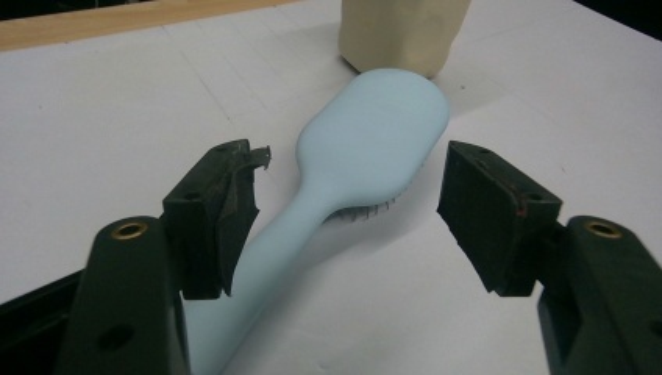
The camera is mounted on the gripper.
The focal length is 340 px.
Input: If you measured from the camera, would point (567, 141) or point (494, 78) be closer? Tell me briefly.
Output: Going with point (567, 141).
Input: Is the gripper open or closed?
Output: Open
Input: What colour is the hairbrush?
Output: Pale blue
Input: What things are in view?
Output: A hairbrush, a cream container, a white surface and gripper fingers
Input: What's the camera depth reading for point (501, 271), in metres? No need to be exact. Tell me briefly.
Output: Point (501, 271) sits about 0.08m away.
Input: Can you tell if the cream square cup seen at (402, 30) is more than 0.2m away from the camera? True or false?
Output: True
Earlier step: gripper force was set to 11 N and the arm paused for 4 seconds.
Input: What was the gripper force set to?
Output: The gripper force was set to 11 N.
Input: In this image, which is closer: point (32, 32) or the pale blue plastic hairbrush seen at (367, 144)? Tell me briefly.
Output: I'd say the pale blue plastic hairbrush seen at (367, 144).
